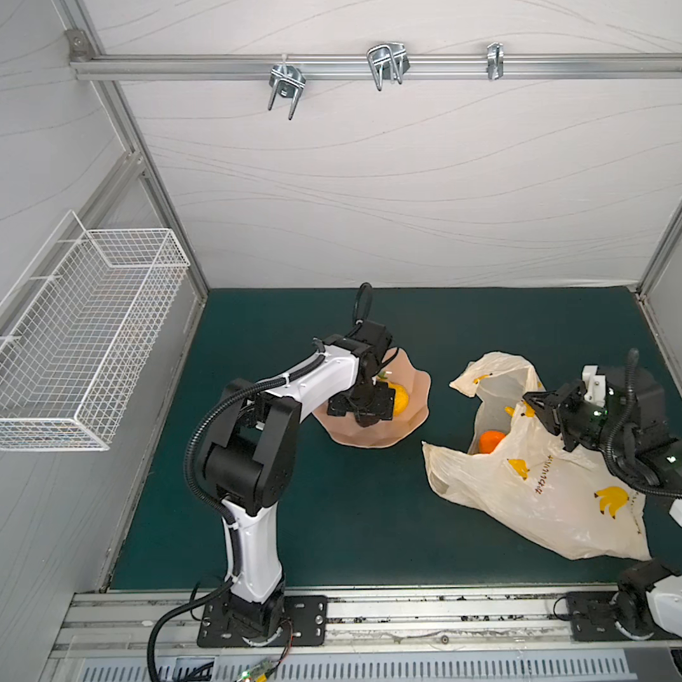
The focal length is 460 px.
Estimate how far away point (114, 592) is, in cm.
79.7
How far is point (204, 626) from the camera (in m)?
0.741
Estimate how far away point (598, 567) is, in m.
0.802
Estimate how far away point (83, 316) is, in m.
0.755
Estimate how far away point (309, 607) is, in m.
0.760
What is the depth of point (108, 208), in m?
0.833
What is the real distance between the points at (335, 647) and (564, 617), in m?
0.372
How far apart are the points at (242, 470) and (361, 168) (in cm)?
70.0
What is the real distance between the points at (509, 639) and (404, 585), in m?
0.186
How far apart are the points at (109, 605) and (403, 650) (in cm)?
49.8
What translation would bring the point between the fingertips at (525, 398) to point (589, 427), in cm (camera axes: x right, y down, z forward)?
6.0, 2.4, -12.5
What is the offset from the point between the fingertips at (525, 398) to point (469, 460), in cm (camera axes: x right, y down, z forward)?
-10.2, 9.0, -5.6
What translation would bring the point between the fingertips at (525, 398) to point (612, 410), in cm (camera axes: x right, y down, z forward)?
7.0, -0.9, -17.6
